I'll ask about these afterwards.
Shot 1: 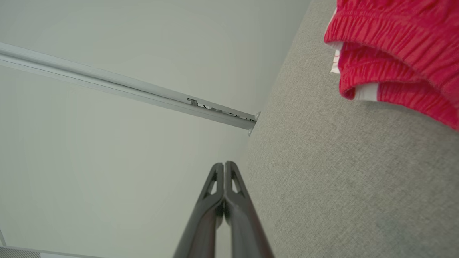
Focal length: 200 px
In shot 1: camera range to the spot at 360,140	6.6 inches
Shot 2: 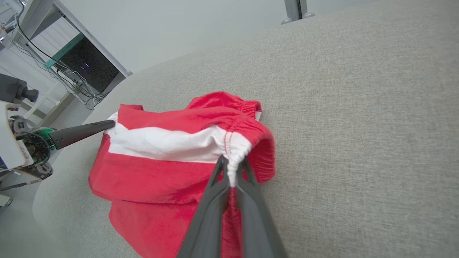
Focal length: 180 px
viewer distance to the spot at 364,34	8.2 inches
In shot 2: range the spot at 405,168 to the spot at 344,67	4.8 inches
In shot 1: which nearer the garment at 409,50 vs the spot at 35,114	the garment at 409,50
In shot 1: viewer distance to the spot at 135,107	23.3 inches
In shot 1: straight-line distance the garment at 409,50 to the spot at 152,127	24.3 inches
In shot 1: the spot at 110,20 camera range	19.2 inches
